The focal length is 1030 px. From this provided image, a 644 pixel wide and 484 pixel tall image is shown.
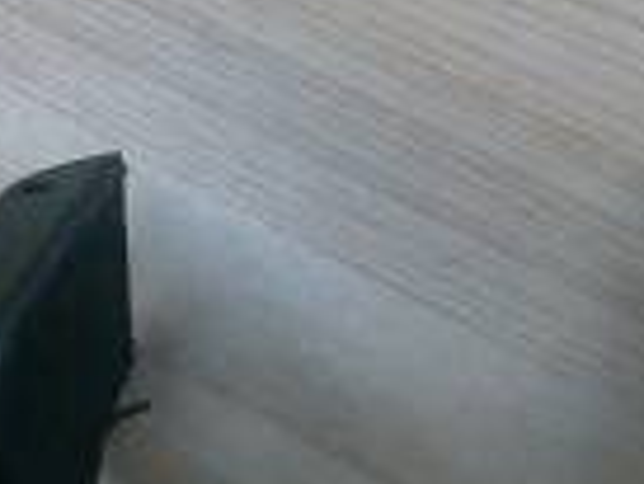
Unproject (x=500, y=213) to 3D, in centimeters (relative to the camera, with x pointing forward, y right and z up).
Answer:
(11.5, 2.0, 0.3)

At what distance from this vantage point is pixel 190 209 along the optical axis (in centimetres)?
11.6

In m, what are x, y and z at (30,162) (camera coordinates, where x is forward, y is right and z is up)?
(0.119, -0.034, 0.009)

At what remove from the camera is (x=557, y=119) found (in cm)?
12.1

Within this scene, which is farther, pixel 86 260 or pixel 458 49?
pixel 458 49

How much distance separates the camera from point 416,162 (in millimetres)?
118

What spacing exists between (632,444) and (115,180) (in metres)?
0.06

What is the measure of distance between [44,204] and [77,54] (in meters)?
0.05

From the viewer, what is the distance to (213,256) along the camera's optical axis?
114 mm

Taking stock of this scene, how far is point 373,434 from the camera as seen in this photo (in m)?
0.10

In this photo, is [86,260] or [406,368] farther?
[406,368]

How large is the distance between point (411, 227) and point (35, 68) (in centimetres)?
5.1

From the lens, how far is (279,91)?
123 mm

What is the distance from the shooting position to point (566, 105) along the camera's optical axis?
4.78 inches

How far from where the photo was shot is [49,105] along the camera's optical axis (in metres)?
0.12

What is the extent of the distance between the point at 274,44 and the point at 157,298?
0.04 m

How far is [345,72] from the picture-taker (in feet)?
0.41

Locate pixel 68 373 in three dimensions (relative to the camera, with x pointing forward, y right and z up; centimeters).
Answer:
(7.8, -1.9, -1.0)

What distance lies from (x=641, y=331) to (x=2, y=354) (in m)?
0.07
